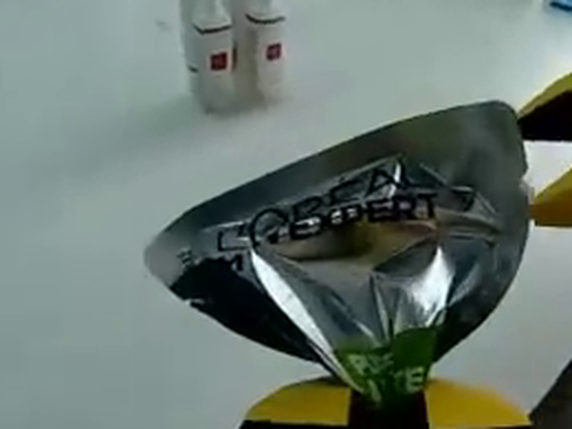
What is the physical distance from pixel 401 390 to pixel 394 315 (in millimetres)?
17

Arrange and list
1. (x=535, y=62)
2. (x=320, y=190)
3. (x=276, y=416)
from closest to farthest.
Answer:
(x=276, y=416), (x=320, y=190), (x=535, y=62)

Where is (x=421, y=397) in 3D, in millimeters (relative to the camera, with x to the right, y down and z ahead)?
(29, 42, 97)

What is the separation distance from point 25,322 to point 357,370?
231 mm

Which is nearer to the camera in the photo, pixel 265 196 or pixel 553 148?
pixel 265 196

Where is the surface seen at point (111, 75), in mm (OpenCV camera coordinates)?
(-197, -144, 471)

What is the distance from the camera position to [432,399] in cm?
9.4

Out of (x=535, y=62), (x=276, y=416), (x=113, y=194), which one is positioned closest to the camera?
(x=276, y=416)

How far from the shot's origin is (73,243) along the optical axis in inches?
11.57

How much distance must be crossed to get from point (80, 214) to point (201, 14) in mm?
185

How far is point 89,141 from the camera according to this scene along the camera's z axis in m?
0.380

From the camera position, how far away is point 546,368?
0.721 ft

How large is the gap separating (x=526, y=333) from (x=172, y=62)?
44.0 cm

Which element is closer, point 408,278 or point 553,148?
point 408,278

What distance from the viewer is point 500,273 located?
10.7 centimetres

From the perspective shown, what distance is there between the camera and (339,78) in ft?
1.533

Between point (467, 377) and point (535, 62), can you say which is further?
point (535, 62)

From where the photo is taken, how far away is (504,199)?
0.107 metres

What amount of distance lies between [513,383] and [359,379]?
165 millimetres

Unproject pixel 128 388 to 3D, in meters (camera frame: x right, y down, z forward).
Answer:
(-0.084, 0.090, 0.221)

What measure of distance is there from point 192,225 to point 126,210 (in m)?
0.217

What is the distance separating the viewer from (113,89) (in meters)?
0.451

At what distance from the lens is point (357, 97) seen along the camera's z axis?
1.435 ft
